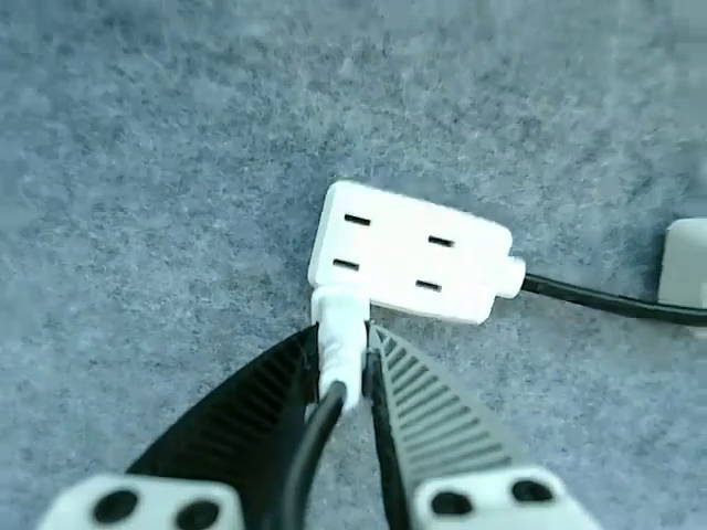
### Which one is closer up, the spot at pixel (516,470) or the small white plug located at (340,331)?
The spot at pixel (516,470)

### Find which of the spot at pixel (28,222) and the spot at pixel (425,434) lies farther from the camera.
The spot at pixel (28,222)

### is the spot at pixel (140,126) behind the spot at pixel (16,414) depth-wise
No

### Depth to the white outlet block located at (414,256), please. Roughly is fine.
Approx. 14 centimetres

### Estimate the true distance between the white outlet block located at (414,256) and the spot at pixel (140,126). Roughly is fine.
Approx. 8 centimetres

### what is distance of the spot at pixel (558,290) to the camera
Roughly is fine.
Approx. 15 centimetres

